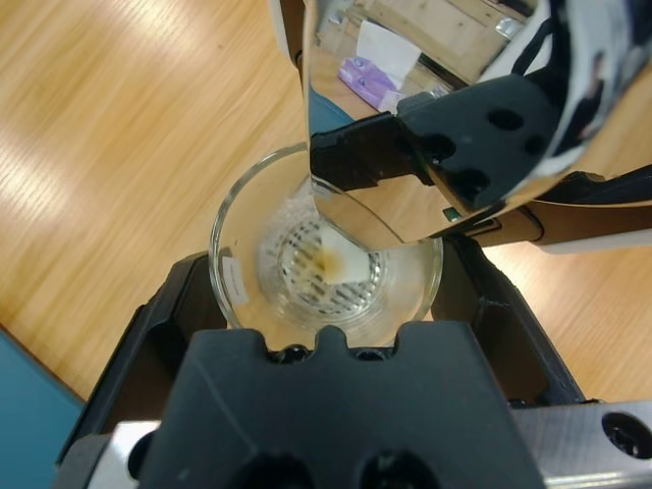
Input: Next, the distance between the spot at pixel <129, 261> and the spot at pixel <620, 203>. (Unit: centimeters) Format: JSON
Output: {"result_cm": 24.1}
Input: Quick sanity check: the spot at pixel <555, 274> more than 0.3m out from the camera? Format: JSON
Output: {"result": false}
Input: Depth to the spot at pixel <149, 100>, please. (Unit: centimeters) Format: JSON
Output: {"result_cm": 20.6}
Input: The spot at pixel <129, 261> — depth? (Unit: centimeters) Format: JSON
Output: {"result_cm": 20.3}
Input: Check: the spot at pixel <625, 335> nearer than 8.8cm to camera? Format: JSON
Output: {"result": false}
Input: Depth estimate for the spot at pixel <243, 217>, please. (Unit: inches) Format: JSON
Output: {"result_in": 4.0}
